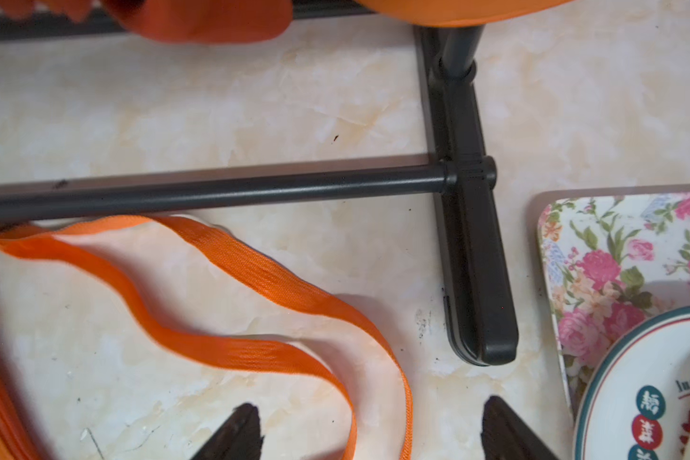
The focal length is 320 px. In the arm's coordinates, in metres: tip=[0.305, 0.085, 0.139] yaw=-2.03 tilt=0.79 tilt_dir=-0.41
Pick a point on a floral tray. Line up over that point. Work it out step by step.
Floral tray: pixel (642, 255)
Spot straight below the gripper: (388, 384)
Offset right in the image: about 0.190 m
Offset up in the image: about 0.085 m
Image right, in the arm's axes = (cos(yaw), sin(yaw)) = (cos(-2.03), sin(-2.03)) = (-0.443, -0.896)
Image up, in the arm's axes = (-sin(yaw), cos(yaw)) = (0.896, -0.443)
Move = offset right * image right + offset up * image up = 0.190 * (-0.443, -0.896) + 0.085 * (0.896, -0.443) = (-0.008, -0.208) m
New position = tip + move = (0.305, 0.085) + (-0.008, -0.208) = (0.297, -0.123) m
Length of the move = sqrt((-0.008)^2 + (-0.208)^2) = 0.208 m
Lined up before moving (within 0.02 m)? 0.208 >= 0.02, so no
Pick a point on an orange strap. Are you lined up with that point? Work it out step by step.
Orange strap: pixel (28, 242)
Spot straight below the gripper: (388, 384)
Offset right in the image: about -0.277 m
Offset up in the image: about 0.091 m
Image right, in the arm's axes = (cos(yaw), sin(yaw)) = (cos(-2.03), sin(-2.03)) = (-0.443, -0.896)
Image up, in the arm's axes = (-sin(yaw), cos(yaw)) = (0.896, -0.443)
Move = offset right * image right + offset up * image up = -0.277 * (-0.443, -0.896) + 0.091 * (0.896, -0.443) = (0.204, 0.208) m
New position = tip + move = (0.305, 0.085) + (0.204, 0.208) = (0.509, 0.293) m
Length of the move = sqrt(0.204^2 + 0.208^2) = 0.291 m
Lined up (within 0.02 m)? 0.291 >= 0.02, so no
